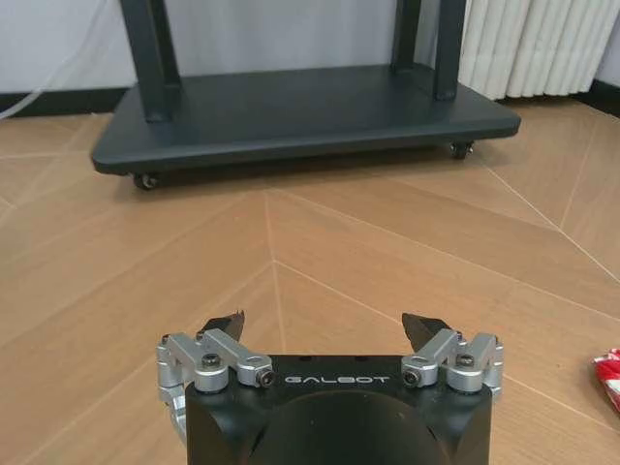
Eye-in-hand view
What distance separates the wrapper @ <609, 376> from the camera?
31 cm
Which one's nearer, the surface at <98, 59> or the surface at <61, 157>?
The surface at <61, 157>
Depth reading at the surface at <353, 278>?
45 cm
